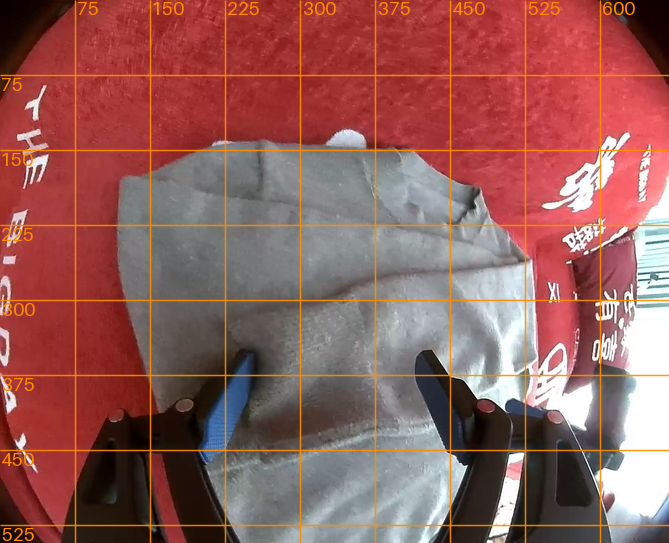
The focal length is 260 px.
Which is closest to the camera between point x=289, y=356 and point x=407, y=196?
point x=289, y=356
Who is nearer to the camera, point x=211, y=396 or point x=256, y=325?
point x=211, y=396
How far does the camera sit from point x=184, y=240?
12.5 cm
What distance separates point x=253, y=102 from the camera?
14.3 cm
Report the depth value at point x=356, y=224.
17.6 cm
